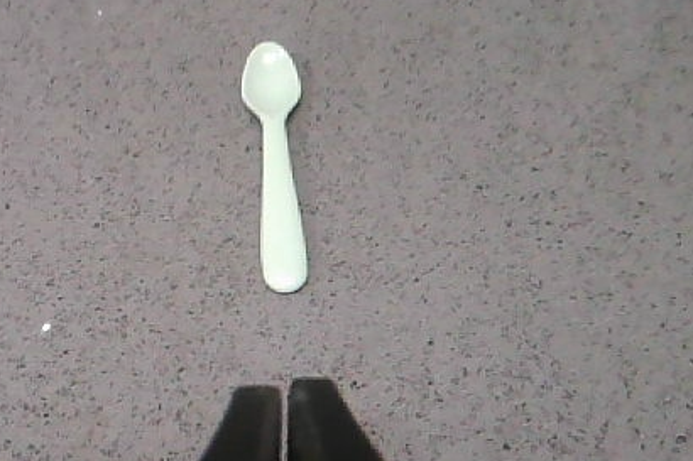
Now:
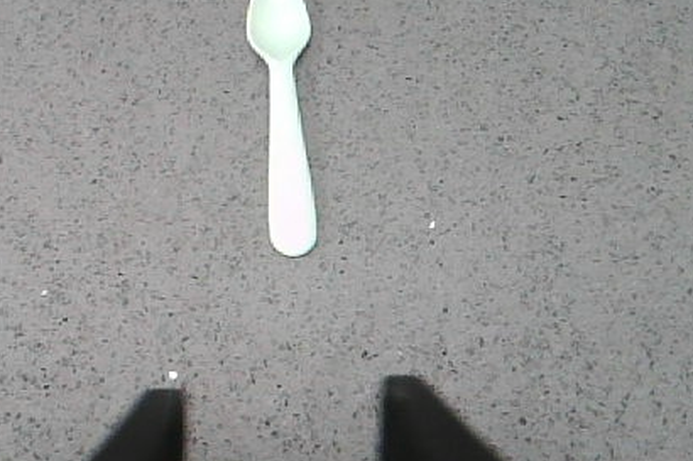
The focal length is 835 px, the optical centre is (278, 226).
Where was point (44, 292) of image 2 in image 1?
[46, 327]
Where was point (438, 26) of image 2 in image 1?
[420, 88]
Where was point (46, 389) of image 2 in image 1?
[46, 417]
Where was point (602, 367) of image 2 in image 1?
[581, 396]
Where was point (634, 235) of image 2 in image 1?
[608, 274]
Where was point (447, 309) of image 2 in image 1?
[432, 342]
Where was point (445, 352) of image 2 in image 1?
[431, 381]
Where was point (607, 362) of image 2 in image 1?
[586, 391]
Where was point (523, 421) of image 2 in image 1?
[507, 447]
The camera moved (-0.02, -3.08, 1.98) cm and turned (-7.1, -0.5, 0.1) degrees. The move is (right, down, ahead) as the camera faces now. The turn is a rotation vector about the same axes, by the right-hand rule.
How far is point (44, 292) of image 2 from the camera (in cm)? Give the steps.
Match in image 1: (46, 327)
Lens distortion: small
Corrected for the turn = (46, 327) rotated by (7.1, 0.5, -0.1) degrees = (56, 223)
Disparity in y = 223 - 292 = -69 px
Pixels from centre = 223 - 226 = -3 px
Depth = (focal length * move down - pixels from centre * move ahead) / disparity = (835 * (-3.08) - (-3) * 1.98) / (-69) = (-2571.8 - (-5.94)) / (-69) = -2565.86 / (-69) = 37.2 cm
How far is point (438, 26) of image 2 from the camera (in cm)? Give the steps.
Match in image 1: (420, 88)
Lens distortion: small
Corrected for the turn = (420, 88) rotated by (7.1, 0.5, -0.1) degrees = (431, -22)
Disparity in y = -22 - 26 = -48 px
Pixels from centre = -22 - 226 = -248 px
Depth = (focal length * move down - pixels from centre * move ahead) / disparity = (835 * (-3.08) - (-248) * 1.98) / (-48) = (-2571.8 - (-491.04)) / (-48) = -2080.76 / (-48) = 43.3 cm
